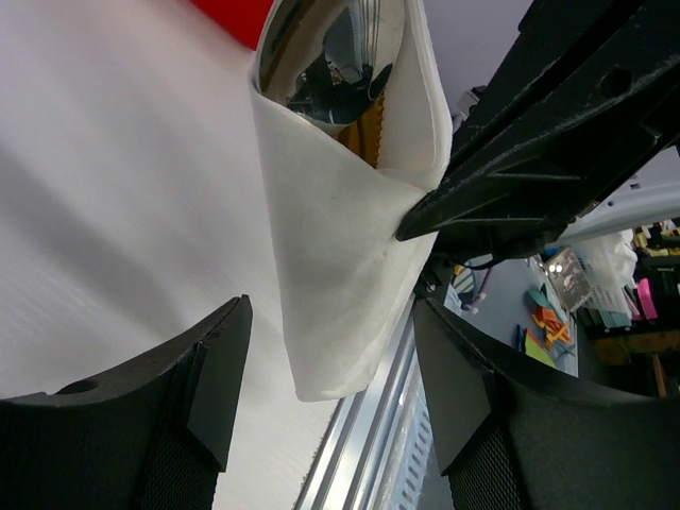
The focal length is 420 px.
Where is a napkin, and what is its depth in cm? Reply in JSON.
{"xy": [347, 276], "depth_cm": 15.5}
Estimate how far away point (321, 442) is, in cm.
30.8
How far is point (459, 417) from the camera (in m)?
0.099
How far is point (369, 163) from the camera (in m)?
0.125
